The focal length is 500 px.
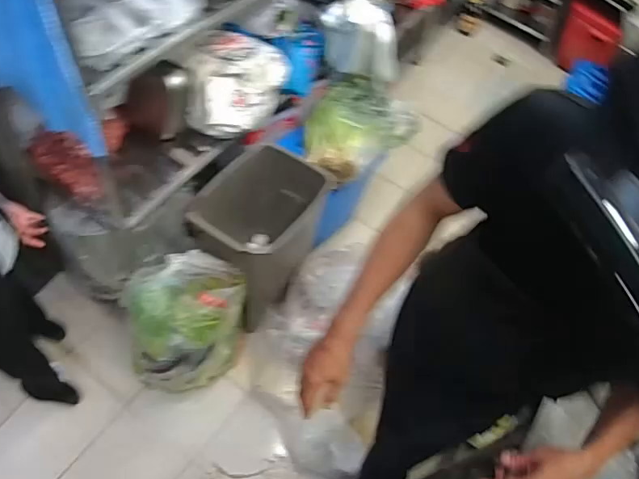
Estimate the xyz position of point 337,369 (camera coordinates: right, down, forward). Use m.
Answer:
(0.031, 0.198, 0.756)

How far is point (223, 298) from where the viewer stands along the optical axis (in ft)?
4.463

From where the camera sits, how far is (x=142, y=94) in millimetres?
1283

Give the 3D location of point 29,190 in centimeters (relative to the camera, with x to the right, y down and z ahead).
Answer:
(-85.0, -17.5, 130.6)

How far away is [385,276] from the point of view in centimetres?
75.4

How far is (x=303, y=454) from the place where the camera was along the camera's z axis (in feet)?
4.674

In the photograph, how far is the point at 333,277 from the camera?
1470 mm

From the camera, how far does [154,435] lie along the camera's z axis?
142.6 centimetres

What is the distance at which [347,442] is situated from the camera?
55.42 inches

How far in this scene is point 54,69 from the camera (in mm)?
787

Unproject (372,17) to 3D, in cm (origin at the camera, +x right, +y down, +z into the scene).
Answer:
(22.2, -76.6, 160.4)

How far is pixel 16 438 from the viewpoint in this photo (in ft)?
4.323
